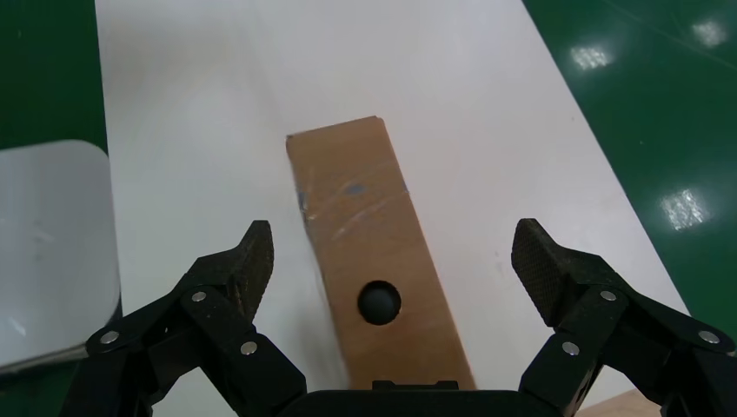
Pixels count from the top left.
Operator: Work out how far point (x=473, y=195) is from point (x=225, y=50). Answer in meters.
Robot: 0.34
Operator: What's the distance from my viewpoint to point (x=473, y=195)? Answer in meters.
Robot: 0.42
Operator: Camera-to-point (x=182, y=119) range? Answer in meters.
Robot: 0.43
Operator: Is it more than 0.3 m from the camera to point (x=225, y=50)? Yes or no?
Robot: yes
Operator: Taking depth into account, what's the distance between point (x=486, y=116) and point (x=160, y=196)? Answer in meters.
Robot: 0.38
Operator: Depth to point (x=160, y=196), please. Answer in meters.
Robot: 0.40
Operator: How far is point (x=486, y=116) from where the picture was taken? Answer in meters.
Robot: 0.45
